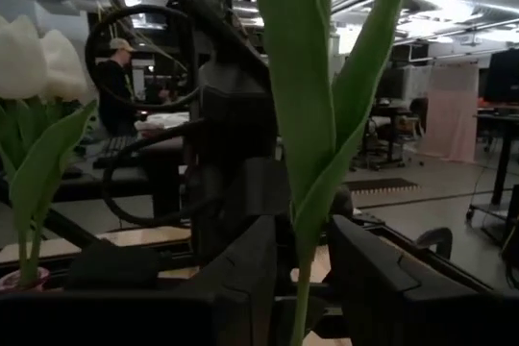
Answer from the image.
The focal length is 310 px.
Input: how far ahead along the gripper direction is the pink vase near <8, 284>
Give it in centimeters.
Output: The pink vase near <8, 284>: 9.6cm.
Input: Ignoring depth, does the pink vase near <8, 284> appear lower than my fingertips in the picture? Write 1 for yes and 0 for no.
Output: 1.
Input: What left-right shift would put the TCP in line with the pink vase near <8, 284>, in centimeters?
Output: My estimate is 21.6cm to the left.
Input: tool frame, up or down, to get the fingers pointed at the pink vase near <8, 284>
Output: Go down.
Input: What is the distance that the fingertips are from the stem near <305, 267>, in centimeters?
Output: Looks like 1.5cm.
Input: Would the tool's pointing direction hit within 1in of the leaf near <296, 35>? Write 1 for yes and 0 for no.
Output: 0
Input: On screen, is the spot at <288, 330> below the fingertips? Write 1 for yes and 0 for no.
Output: 1.
